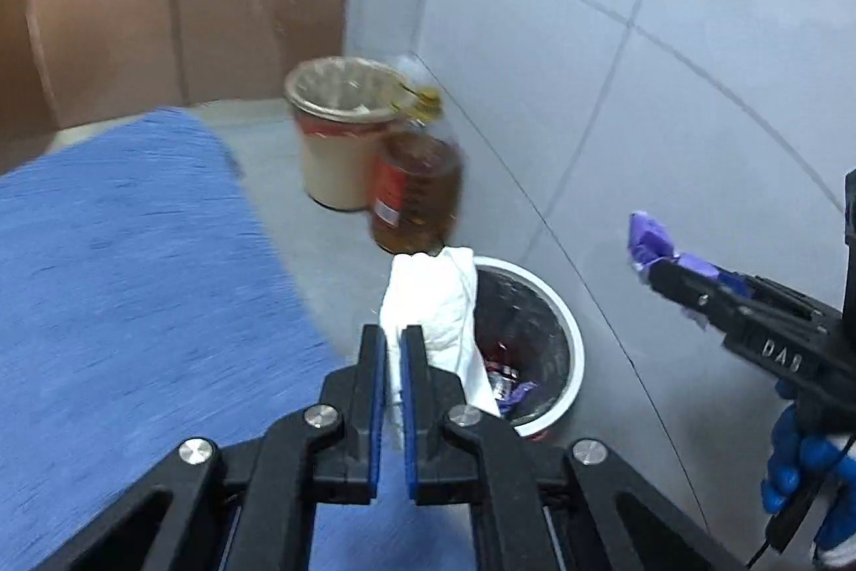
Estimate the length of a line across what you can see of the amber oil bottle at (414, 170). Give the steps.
Actual size ≈ 16.6 cm
Opposite edges: (375, 166), (460, 175)
Size in pixels = √((460 - 375)² + (175 - 166)²) = 85 px
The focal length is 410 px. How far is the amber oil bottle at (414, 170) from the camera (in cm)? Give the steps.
Distance from the camera = focal length × actual size / size in pixels = 410 × 16.6 / 85 = 80.1 cm
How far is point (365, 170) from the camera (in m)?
0.840
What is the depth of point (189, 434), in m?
0.161
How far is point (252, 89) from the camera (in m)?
1.072
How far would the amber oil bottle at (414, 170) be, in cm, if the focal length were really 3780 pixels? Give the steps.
Distance from the camera = focal length × actual size / size in pixels = 3780 × 16.6 / 85 = 738.2 cm
